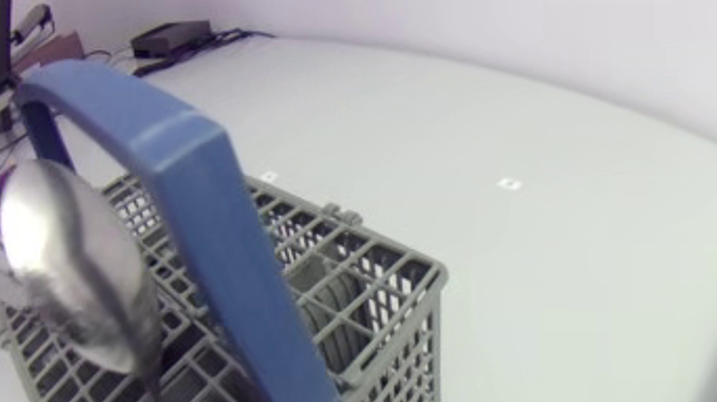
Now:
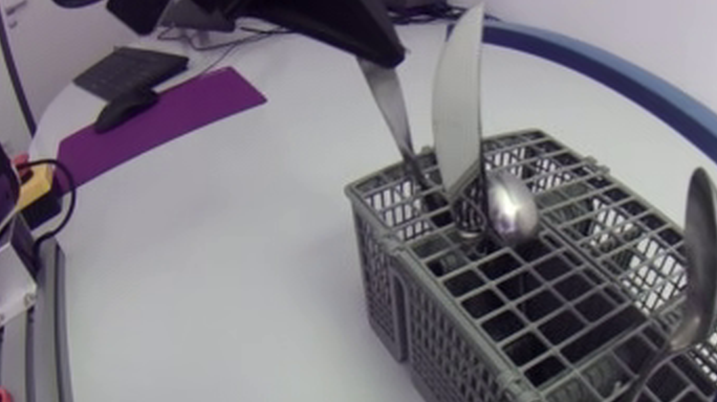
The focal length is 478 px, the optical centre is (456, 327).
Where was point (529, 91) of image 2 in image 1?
[272, 95]
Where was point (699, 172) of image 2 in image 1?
[42, 160]
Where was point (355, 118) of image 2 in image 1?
[102, 184]
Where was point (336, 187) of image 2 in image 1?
hidden
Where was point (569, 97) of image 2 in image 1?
[314, 88]
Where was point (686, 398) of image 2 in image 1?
out of view
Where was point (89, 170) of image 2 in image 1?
out of view
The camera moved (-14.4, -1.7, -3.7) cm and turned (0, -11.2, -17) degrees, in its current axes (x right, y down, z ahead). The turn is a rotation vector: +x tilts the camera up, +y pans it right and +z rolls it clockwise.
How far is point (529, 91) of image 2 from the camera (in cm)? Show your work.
Same point in image 1: (272, 95)
Lens distortion: too large to triangulate
Depth ~ 64.1 cm
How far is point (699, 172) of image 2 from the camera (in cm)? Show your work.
Same point in image 1: (42, 160)
Lens distortion: too large to triangulate
Depth ~ 13.1 cm
